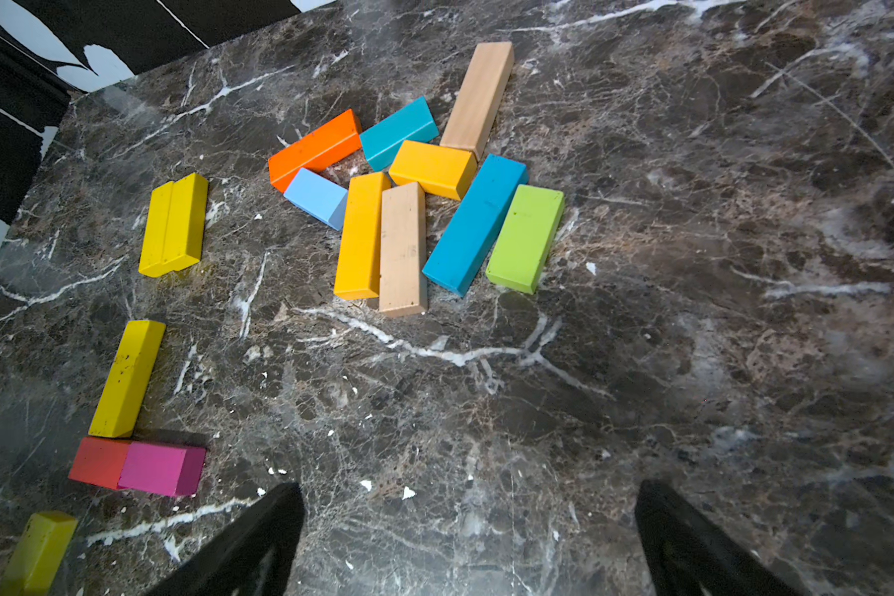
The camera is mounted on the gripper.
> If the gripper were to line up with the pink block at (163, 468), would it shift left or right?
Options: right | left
left
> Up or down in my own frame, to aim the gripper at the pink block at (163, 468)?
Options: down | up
down
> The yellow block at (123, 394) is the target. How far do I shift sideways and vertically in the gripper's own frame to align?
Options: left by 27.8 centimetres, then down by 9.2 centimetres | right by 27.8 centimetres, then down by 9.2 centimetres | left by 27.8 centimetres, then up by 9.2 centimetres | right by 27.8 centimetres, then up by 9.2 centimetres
left by 27.8 centimetres, then down by 9.2 centimetres
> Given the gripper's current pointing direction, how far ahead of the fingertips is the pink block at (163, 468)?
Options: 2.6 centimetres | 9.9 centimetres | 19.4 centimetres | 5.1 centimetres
9.9 centimetres
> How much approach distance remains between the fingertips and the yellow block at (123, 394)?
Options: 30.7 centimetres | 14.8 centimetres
14.8 centimetres
